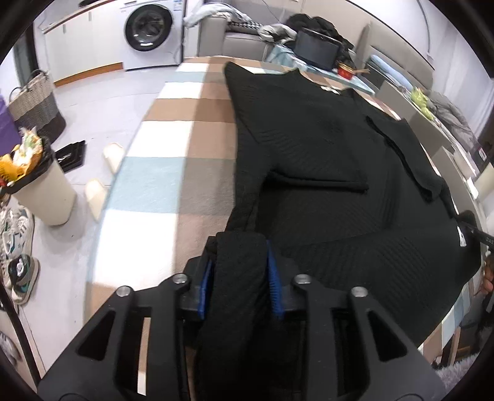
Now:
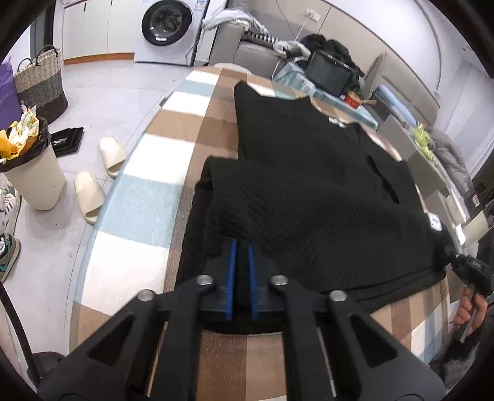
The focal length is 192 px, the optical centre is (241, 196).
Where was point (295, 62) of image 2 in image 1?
[283, 44]
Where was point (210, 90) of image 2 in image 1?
[200, 76]
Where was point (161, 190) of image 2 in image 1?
[164, 164]
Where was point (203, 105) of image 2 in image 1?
[195, 90]
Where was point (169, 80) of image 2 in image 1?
[161, 81]
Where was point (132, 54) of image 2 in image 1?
[120, 64]
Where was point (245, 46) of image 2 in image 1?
[231, 36]
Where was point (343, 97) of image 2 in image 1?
[335, 70]
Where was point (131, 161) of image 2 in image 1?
[132, 147]
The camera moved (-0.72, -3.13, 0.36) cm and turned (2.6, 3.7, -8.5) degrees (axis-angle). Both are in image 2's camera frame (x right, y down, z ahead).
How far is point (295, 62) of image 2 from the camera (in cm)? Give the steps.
Same point in image 1: (283, 44)
Lens distortion: too large to triangulate
Estimated depth ≈ 121.8 cm
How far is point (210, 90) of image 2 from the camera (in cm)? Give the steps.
Same point in image 1: (200, 76)
Lens distortion: too large to triangulate
Estimated depth ≈ 32.7 cm
